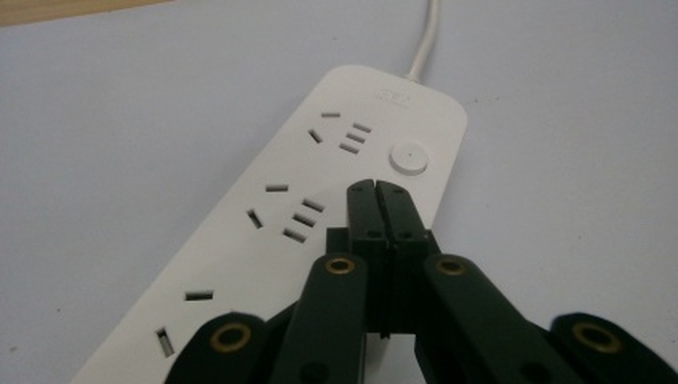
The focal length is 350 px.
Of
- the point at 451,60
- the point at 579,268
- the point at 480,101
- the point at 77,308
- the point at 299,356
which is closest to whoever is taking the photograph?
the point at 299,356

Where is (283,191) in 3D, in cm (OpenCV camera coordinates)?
(-1.9, 0.0, 12.0)

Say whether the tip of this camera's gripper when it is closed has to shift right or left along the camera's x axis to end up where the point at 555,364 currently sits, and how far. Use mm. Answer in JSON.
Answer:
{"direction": "right", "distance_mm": 20}

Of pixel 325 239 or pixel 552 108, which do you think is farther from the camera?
pixel 552 108

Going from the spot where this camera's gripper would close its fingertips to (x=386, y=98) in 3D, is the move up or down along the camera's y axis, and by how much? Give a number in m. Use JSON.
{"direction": "up", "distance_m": 0.048}

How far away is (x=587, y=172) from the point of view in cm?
17.7

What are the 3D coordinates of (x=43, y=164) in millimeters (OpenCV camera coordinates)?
(-134, -13, 156)

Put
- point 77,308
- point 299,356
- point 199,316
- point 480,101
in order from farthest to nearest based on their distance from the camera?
point 480,101 → point 77,308 → point 199,316 → point 299,356

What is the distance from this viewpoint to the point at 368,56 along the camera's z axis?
219 millimetres

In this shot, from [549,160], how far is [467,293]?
150 millimetres

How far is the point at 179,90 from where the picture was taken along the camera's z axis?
0.19 m

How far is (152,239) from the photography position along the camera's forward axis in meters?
0.14

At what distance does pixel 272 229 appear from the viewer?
4.37 inches

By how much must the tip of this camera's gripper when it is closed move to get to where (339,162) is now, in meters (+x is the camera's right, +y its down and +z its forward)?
(-0.009, -0.018, 0.015)

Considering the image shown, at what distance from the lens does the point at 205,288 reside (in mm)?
98

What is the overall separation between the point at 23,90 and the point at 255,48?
0.410 feet

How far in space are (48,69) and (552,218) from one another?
0.28 meters

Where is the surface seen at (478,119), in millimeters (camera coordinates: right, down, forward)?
(78, -41, 194)

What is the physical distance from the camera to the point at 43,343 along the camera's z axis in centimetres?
11.5

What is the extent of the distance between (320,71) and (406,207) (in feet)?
0.47

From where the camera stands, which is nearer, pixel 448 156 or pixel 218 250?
pixel 218 250

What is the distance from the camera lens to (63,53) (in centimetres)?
20.2

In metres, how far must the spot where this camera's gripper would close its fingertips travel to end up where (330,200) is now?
0.01

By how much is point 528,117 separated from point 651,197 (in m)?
0.07

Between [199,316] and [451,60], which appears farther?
[451,60]

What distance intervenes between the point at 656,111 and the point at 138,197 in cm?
29.2

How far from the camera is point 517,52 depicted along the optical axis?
0.24 meters
